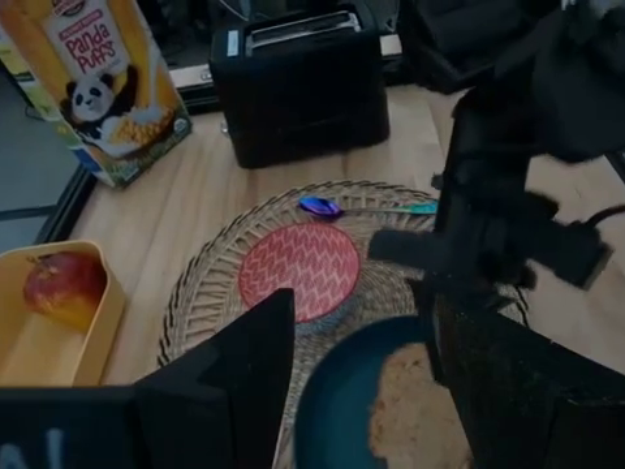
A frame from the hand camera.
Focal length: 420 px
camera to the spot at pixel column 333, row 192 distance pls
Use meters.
0.556 m from the camera.
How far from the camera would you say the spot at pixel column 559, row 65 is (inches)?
Looks like 7.9 in.
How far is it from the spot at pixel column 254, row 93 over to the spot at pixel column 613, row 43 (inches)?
Somewhere around 16.3 in.
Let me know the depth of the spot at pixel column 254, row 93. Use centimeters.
I'd estimate 54.0 cm.
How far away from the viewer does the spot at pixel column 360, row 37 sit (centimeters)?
The depth is 50.3 cm.
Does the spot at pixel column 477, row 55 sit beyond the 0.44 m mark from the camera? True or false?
false
